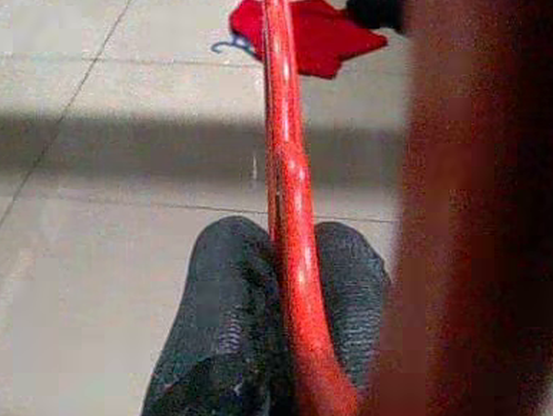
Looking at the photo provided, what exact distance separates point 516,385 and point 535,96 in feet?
0.09

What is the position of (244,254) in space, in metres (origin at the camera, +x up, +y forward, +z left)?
(-0.006, 0.078, 0.004)

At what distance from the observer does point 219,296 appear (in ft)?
0.23

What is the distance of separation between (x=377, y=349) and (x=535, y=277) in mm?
17

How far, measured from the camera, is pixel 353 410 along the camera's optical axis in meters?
0.06

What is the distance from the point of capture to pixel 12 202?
46.02 inches

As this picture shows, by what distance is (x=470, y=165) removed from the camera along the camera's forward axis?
0.184 feet

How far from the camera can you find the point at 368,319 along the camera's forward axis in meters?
0.07

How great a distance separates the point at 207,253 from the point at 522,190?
4.3cm

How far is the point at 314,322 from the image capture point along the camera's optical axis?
0.208ft

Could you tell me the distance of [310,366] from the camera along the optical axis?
0.07 metres

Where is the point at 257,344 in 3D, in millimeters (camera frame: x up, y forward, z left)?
(-15, 63, 2)

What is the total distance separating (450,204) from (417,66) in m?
0.01

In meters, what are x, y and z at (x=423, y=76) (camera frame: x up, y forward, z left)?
(0.013, 0.057, -0.014)

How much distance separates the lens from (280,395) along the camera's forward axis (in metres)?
0.06

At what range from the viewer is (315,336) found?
0.210 feet
